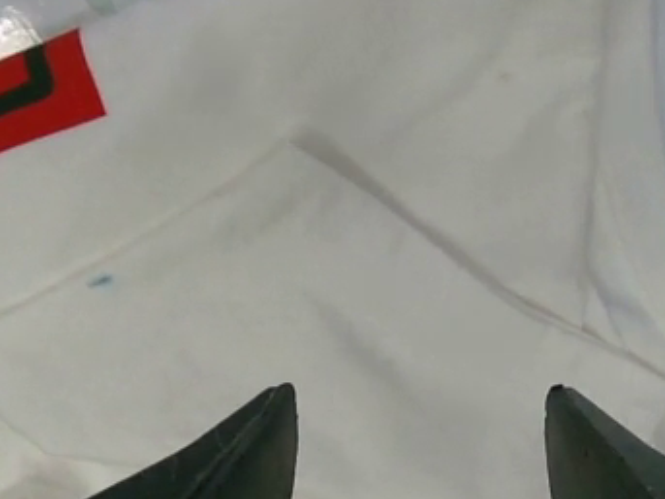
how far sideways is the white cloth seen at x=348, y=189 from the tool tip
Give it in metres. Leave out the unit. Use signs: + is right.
-0.025

